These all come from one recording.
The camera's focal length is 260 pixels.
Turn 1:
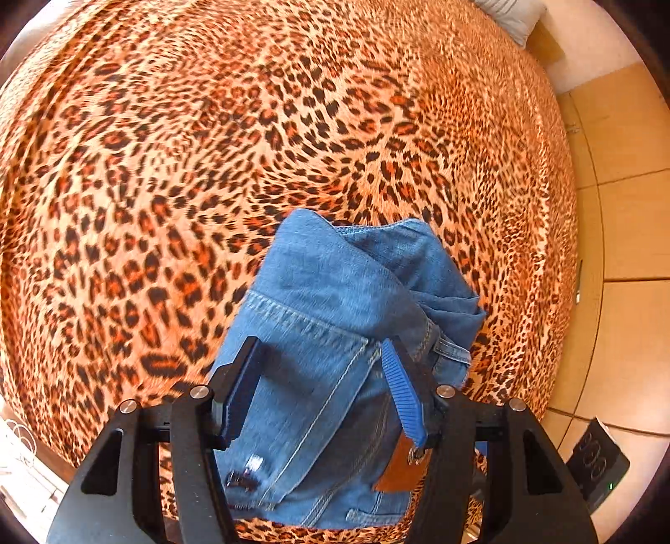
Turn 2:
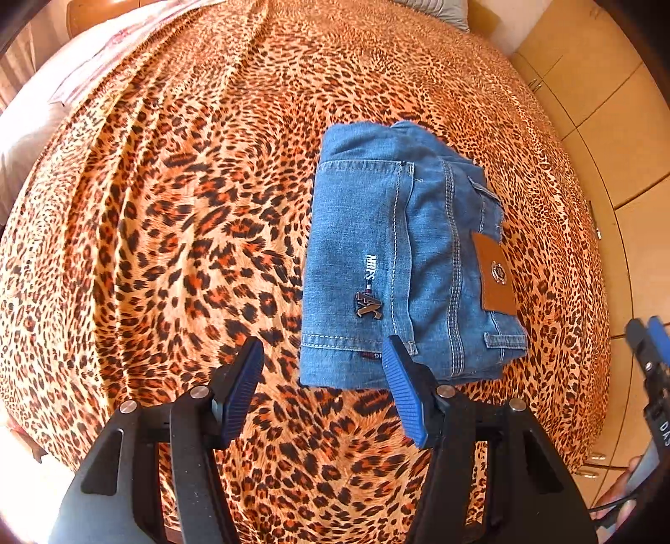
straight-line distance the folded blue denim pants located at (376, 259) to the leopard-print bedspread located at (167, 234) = 18.4 centimetres
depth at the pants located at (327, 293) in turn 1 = 13.3 centimetres
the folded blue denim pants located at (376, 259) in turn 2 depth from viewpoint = 18.5 centimetres
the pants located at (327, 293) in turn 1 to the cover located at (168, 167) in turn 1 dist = 14.2 centimetres
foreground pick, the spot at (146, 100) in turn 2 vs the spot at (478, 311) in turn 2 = The spot at (478, 311) in turn 2
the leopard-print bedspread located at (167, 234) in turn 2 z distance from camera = 20.2 centimetres
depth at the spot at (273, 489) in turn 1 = 11.3 centimetres
